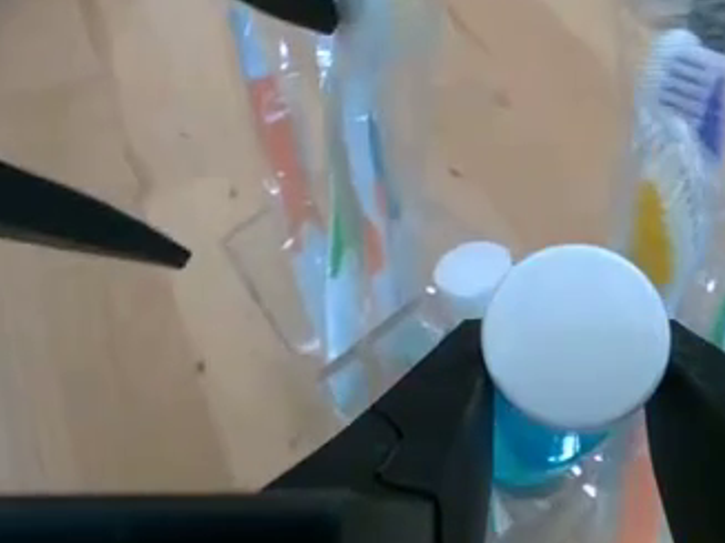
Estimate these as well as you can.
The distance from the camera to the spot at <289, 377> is 28.7 cm.
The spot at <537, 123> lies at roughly 34.3 cm from the camera.
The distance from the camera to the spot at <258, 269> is 31.5 cm.
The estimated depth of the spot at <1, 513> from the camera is 3.9 cm.
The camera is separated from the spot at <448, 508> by 6.4 cm.
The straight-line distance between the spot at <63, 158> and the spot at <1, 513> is 35.0 cm.
